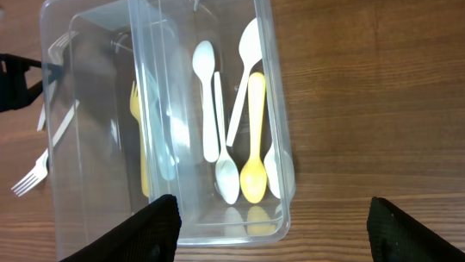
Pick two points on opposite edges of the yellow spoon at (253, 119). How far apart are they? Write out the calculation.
Real span ≈ 15.9 cm
Edges: (253, 73), (253, 202)
Span in the image = 202 − 73 = 129 px
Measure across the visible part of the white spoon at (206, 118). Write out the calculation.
Real span ≈ 15.8 cm
Edges: (203, 41), (208, 161)
Span in the image = √((208 − 203)² + (161 − 41)²) = 120 px
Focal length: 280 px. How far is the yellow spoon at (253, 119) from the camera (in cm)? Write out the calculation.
Depth = focal length × real span ÷ span in the image = 280 × 15.9 ÷ 129 = 34.5 cm
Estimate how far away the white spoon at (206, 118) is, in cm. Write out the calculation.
Depth = focal length × real span ÷ span in the image = 280 × 15.8 ÷ 120 = 36.9 cm
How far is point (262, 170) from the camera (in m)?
0.340
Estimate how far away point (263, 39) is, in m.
0.269
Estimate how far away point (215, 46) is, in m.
0.376
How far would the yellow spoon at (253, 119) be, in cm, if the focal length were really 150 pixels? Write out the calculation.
Depth = focal length × real span ÷ span in the image = 150 × 15.9 ÷ 129 = 18.5 cm
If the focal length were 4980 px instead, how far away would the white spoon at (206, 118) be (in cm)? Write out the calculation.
Depth = focal length × real span ÷ span in the image = 4980 × 15.8 ÷ 120 = 655.7 cm
